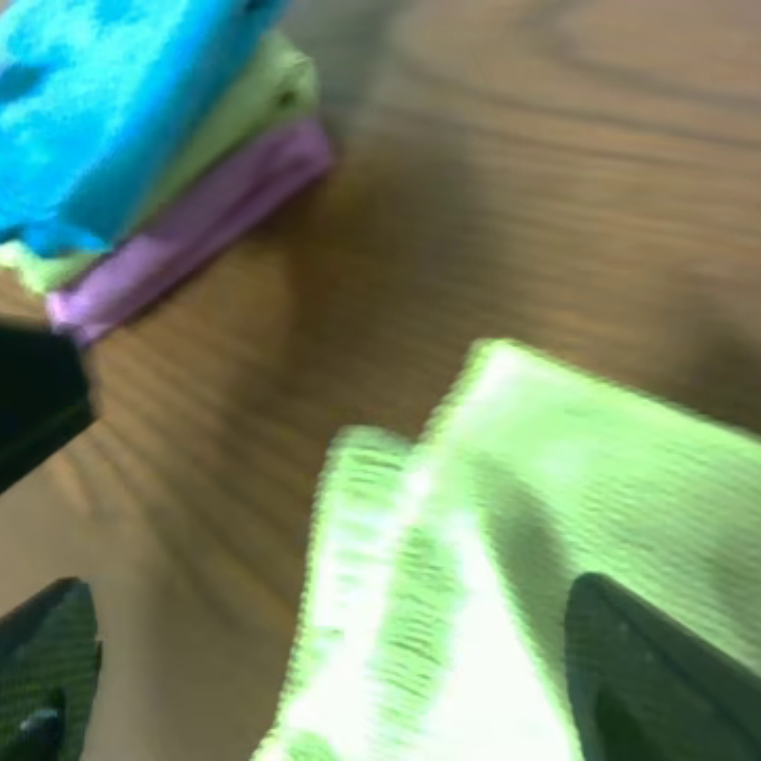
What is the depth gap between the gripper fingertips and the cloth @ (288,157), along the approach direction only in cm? 22.3 cm
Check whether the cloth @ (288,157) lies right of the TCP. no
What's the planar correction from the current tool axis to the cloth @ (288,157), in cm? 1.5 cm to the left, 3.6 cm up
